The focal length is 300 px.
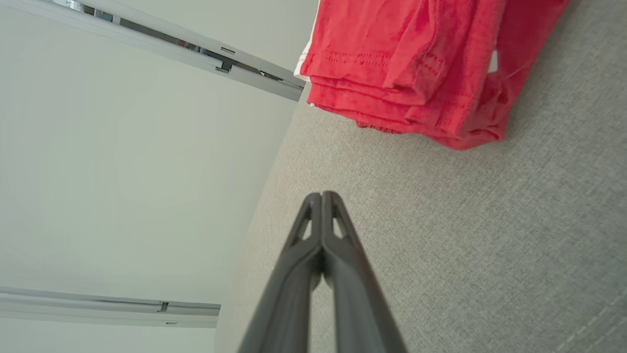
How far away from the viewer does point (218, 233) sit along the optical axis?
3.639ft

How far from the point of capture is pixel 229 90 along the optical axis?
84.1 centimetres

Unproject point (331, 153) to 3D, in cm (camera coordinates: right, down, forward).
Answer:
(1.9, -2.5, 32.4)

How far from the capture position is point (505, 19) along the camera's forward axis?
14.3 centimetres

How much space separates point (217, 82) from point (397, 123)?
2.499 ft

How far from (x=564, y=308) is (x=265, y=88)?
2.716ft

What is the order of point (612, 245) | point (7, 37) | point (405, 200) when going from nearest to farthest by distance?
point (612, 245)
point (405, 200)
point (7, 37)

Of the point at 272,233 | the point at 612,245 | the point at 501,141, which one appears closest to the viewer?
the point at 612,245

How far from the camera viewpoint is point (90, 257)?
3.430ft

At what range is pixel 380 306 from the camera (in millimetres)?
61

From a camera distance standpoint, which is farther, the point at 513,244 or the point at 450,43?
the point at 513,244

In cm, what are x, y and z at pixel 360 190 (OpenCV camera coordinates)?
(4.1, 1.2, 26.3)

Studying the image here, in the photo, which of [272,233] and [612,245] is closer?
[612,245]

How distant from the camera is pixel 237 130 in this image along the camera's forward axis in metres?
0.91

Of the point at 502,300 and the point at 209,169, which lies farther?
the point at 209,169

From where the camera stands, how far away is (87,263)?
105.6cm

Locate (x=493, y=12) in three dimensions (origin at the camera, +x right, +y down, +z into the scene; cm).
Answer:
(7.5, -6.8, 12.2)

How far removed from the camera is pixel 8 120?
0.76m

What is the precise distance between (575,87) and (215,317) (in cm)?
136.0

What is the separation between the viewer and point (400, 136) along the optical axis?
0.23 metres

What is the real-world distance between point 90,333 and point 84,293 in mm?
207

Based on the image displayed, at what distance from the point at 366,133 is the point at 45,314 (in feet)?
4.66

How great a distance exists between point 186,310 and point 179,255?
27.1 cm
